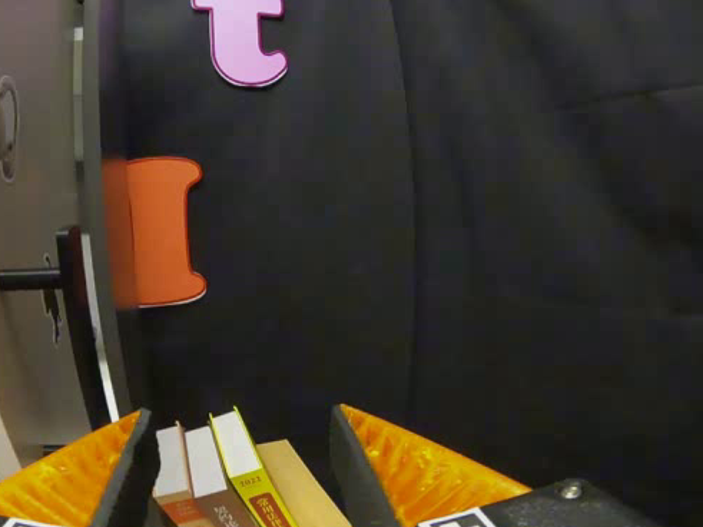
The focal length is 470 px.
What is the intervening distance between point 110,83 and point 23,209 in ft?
1.036

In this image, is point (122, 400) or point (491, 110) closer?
point (122, 400)

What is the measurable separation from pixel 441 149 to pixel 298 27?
43.9cm

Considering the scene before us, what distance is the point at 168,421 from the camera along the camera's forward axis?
34.72 inches

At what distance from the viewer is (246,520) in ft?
1.548

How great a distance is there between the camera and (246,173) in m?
0.882

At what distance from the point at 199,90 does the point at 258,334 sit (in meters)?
0.582

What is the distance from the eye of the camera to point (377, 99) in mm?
963

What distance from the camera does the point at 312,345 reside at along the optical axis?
0.973m

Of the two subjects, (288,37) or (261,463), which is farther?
(288,37)

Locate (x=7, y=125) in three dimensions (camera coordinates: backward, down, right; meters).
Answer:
(-0.163, -0.072, -0.160)

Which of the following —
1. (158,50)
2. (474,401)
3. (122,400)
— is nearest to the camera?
(122,400)

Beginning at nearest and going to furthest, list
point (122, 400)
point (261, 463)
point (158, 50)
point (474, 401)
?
point (122, 400), point (261, 463), point (158, 50), point (474, 401)

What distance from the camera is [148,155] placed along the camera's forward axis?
80.3 centimetres

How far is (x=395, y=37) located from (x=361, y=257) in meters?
0.588

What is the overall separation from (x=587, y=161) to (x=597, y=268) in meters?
0.206

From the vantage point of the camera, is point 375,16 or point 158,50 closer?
point 158,50

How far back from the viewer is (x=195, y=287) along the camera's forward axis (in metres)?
0.868

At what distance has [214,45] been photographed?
2.678 ft

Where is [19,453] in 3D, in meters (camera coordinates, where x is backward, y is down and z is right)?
(-0.138, 0.097, -0.127)

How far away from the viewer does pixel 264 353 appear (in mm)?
939

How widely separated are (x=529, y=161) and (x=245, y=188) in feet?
1.846

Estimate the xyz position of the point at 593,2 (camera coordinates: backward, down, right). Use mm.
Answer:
(-622, -489, 481)
